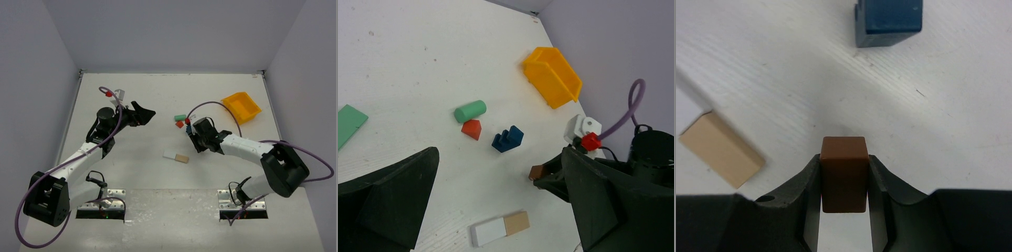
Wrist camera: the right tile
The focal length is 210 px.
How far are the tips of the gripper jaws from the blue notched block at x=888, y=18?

~90 millimetres

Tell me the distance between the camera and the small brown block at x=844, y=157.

~122 millimetres

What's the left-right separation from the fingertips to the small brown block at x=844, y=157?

left by 1 millimetre

